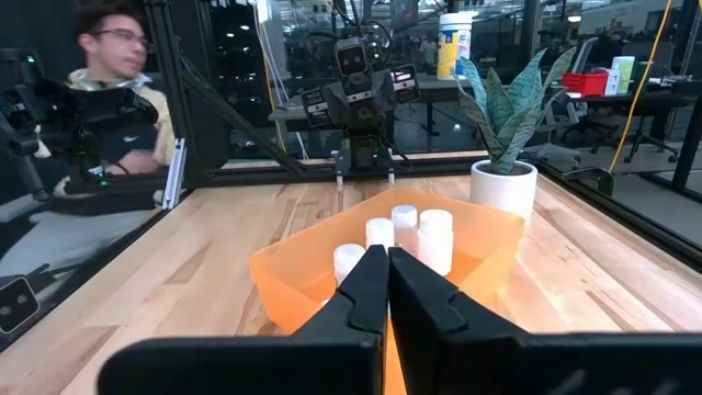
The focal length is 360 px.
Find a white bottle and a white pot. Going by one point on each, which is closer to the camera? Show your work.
White bottle: pixel (434, 235), depth ≈ 38.7 cm
White pot: pixel (506, 192), depth ≈ 50.9 cm
Comparison: 38.7 < 50.9
Closer: white bottle
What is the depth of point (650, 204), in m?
2.474
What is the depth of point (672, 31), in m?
2.799
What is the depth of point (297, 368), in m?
0.035
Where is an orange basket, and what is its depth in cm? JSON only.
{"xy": [291, 267], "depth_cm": 38.2}
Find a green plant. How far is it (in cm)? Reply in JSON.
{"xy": [506, 111], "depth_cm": 50.7}
